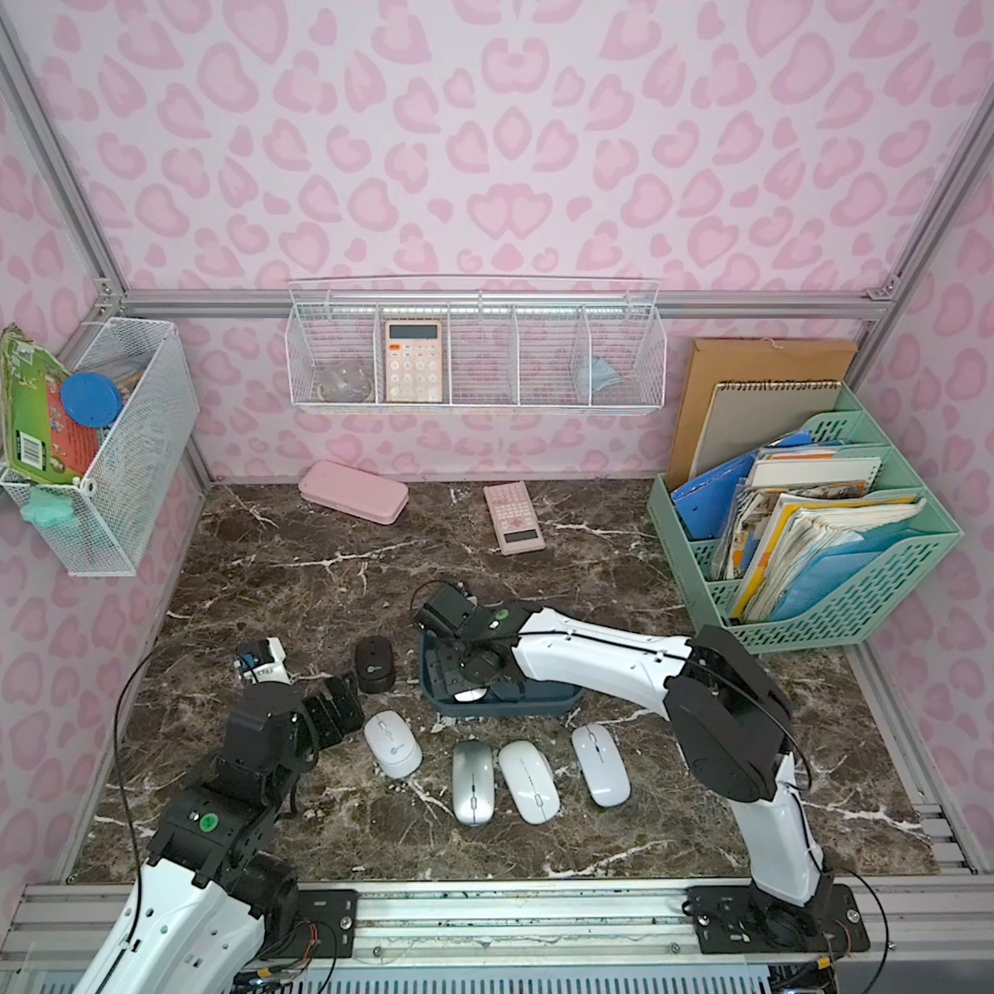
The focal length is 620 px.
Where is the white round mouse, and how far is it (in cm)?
(389, 738), 87.1 cm
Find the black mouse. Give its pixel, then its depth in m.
(374, 655), 0.957 m
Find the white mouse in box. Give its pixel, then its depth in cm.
(600, 761), 85.2 cm
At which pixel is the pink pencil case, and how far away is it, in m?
(337, 486), 1.200 m
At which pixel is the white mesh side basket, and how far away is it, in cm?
(104, 523), 73.8 cm
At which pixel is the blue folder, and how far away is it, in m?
(700, 506), 1.021 m
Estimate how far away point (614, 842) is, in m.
0.81
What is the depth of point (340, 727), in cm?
70.4
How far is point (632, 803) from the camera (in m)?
0.84
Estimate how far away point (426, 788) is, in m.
0.85
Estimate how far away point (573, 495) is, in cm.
120.3
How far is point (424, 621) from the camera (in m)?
0.74
